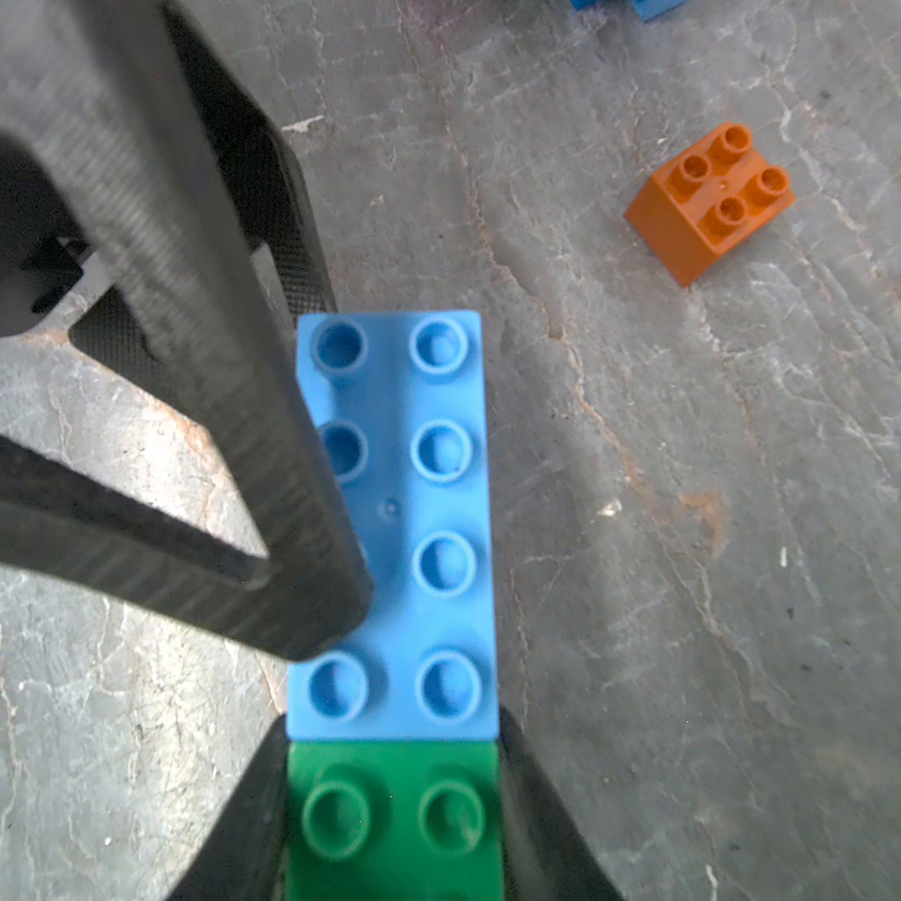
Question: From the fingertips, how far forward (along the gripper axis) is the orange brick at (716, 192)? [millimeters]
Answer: 109 mm

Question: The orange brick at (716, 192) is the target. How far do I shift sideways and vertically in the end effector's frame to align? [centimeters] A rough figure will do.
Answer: right by 10 cm, then up by 8 cm

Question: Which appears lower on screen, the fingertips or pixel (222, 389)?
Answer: the fingertips

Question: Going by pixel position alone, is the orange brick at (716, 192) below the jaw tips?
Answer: no

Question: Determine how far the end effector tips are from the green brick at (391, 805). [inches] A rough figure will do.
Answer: 1 in

